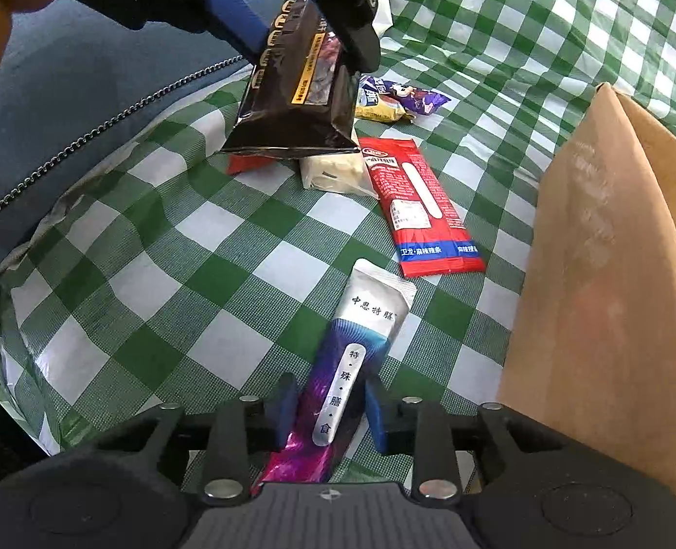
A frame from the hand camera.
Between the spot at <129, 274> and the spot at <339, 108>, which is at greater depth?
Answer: The spot at <129, 274>
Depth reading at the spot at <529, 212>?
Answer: 29.1 cm
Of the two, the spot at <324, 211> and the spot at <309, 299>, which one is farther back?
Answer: The spot at <324, 211>
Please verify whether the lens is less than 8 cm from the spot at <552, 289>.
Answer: No
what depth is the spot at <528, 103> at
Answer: 41.8 cm
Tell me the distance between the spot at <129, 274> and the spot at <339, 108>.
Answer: 14.4 cm
